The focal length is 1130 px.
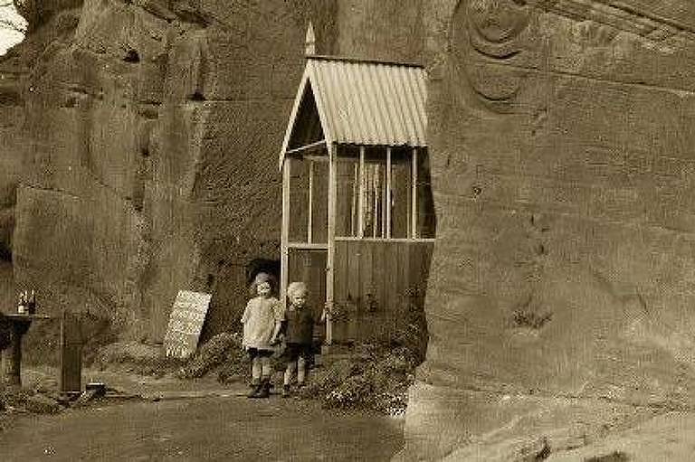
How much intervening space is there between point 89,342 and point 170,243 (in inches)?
105

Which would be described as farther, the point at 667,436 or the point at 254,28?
the point at 254,28

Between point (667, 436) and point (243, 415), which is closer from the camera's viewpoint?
point (667, 436)

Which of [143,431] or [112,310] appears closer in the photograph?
[143,431]

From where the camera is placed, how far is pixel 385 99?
14.3 metres

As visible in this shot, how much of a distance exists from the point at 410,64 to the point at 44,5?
1236 centimetres

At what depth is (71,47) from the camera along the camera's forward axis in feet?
70.5

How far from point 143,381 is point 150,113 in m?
5.22

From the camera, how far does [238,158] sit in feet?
57.4

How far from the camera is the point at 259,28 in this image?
17672 mm

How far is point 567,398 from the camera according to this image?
5.16m

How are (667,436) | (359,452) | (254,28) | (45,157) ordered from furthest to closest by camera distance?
(45,157) > (254,28) > (359,452) > (667,436)

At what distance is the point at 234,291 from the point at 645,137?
12713 mm

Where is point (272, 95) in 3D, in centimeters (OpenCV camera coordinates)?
(-116, -211, 1762)

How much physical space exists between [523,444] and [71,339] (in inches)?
345

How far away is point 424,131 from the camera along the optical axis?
14.2 meters

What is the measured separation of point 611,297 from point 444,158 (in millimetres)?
1109

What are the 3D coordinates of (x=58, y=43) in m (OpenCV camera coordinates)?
(-5.68, -3.68, 22.30)

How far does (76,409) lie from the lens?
479 inches

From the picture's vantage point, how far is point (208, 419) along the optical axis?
10.9 metres

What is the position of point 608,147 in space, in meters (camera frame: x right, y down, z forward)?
(1.20, -0.38, 5.23)

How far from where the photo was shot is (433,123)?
19.0 ft

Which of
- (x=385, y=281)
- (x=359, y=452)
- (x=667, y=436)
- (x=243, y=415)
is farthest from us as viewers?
(x=385, y=281)
